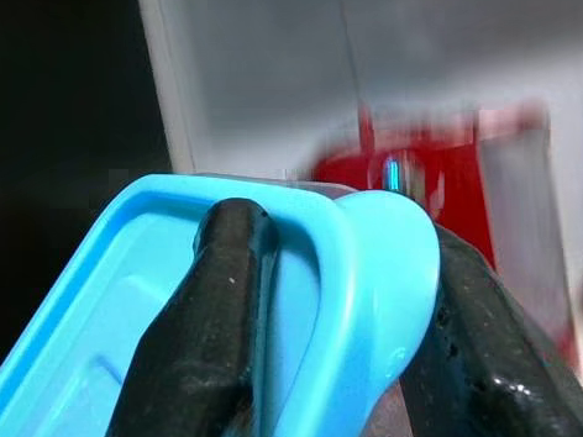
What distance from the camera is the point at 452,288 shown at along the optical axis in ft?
0.23

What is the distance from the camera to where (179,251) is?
0.438 feet

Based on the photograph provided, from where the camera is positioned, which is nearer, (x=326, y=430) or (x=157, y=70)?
(x=326, y=430)

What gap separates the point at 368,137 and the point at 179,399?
488 mm

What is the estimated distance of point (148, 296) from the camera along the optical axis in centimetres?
13.2

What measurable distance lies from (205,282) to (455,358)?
3.4 centimetres

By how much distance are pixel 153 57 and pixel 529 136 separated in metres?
0.58

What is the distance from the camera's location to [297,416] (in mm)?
66

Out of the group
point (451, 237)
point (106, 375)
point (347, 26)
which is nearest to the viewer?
point (451, 237)

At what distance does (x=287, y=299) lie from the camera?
3.43 inches

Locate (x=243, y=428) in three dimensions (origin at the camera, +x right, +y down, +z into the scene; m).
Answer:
(-0.005, 0.024, 0.059)

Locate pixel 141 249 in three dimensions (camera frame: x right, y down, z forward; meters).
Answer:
(-0.043, 0.009, 0.144)

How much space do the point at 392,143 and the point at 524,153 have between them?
12.1 cm

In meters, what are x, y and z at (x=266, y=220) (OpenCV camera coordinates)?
(-0.005, 0.000, 0.095)

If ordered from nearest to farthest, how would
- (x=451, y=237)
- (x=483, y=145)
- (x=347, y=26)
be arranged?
(x=451, y=237), (x=483, y=145), (x=347, y=26)

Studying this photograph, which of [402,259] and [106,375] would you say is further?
[106,375]

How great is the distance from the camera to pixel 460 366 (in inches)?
2.51

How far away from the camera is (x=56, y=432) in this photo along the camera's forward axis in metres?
0.13

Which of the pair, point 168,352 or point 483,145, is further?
point 483,145

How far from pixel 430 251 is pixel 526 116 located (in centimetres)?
44.5

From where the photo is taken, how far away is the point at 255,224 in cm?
8.9

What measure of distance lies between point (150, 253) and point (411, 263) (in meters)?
0.09

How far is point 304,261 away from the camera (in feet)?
0.29
